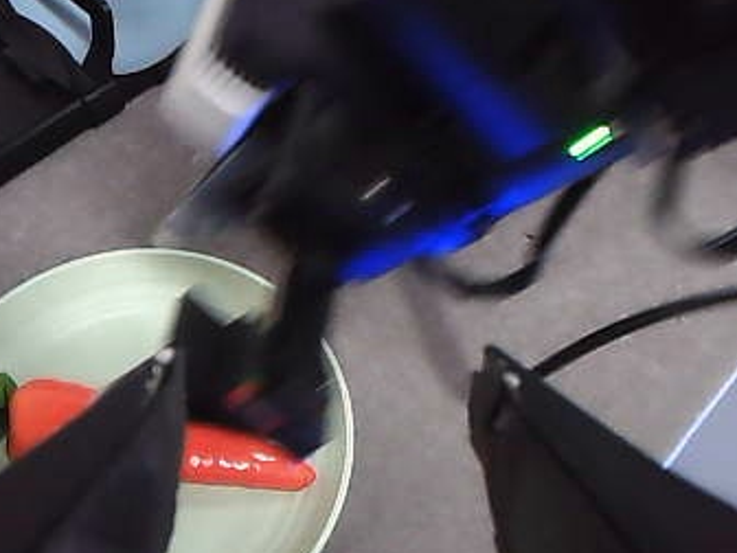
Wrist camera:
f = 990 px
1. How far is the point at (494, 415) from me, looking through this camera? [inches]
4.8 inches
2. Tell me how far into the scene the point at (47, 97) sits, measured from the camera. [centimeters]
59.0 centimeters
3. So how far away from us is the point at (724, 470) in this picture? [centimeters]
134.9 centimeters
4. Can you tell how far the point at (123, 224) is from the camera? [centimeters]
55.6 centimeters
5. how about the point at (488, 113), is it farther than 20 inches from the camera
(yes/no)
no
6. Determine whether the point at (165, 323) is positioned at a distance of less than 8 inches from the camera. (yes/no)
no
